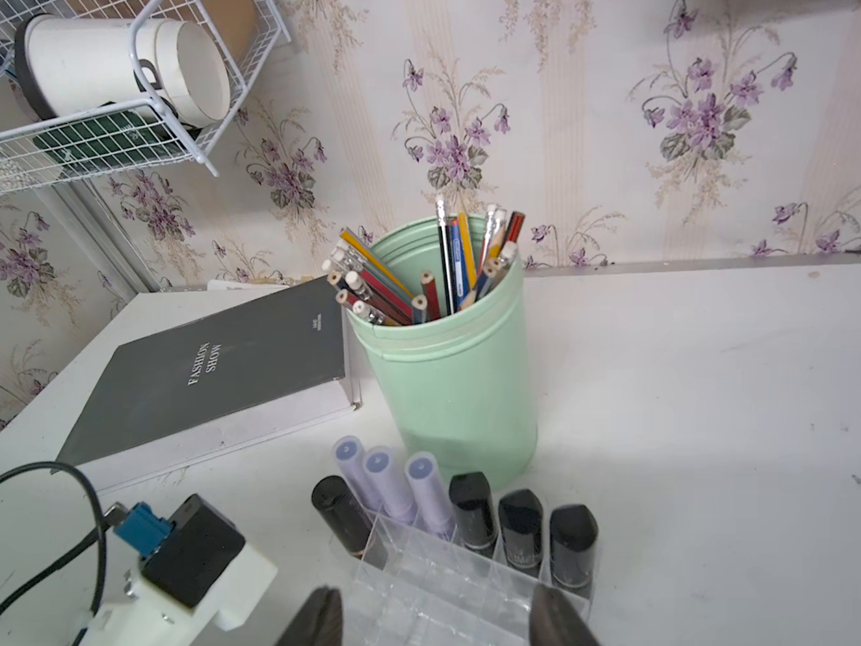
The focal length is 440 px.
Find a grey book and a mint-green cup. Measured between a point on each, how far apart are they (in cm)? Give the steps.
Grey book: pixel (235, 378), depth ~ 40.6 cm
Mint-green cup: pixel (452, 365), depth ~ 23.1 cm
Offset across the image ~ 19.2 cm
Depth offset = 40.6 - 23.1 = 17.5 cm
Distance = sqrt(offset across the image**2 + depth offset**2) = sqrt(19.2**2 + 17.5**2) = 26.0 cm
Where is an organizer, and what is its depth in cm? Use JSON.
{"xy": [131, 134], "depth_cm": 31.7}
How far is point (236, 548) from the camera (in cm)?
17.6
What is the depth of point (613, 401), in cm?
34.6
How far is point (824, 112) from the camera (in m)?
0.368
